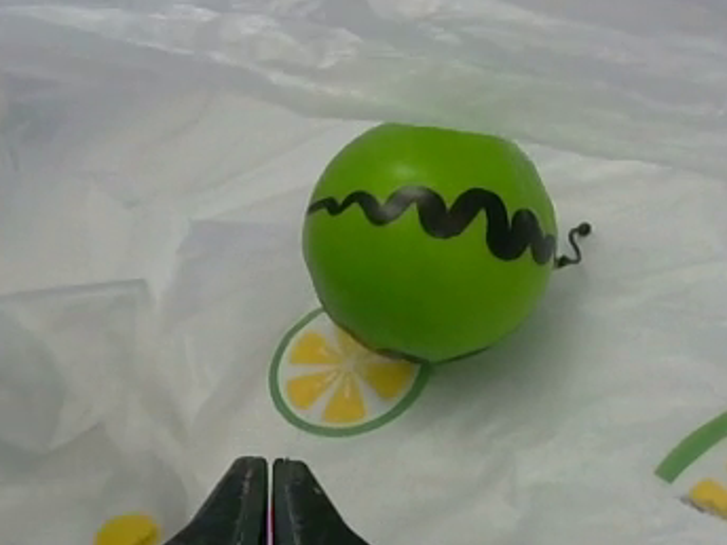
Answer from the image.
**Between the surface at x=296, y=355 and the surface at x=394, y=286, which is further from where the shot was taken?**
The surface at x=296, y=355

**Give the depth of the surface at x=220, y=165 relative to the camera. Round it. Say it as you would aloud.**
Forty-one centimetres

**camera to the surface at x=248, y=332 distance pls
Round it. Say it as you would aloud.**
Thirty-three centimetres

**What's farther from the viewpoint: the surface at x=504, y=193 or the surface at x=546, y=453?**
The surface at x=546, y=453

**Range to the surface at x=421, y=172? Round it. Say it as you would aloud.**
Twenty-three centimetres

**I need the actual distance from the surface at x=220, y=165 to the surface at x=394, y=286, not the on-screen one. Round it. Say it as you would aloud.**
Twenty centimetres

